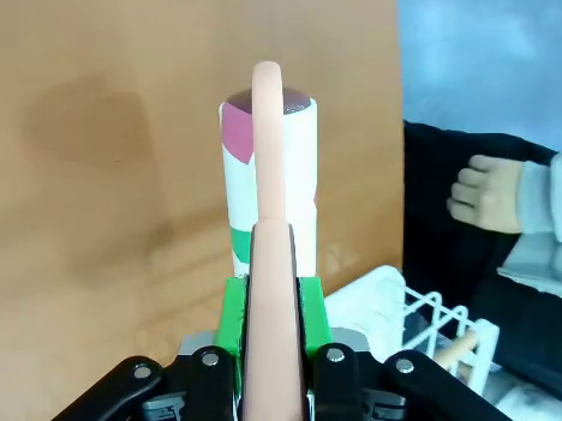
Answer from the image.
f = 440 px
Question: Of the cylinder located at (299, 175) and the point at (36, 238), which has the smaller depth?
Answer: the cylinder located at (299, 175)

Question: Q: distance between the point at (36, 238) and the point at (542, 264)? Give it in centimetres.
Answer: 59.2 centimetres

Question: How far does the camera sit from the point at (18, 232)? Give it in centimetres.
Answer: 24.0 centimetres

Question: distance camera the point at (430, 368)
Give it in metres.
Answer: 0.098 metres

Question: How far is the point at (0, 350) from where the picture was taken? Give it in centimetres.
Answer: 25.3 centimetres

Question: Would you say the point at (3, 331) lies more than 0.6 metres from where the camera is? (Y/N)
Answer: N

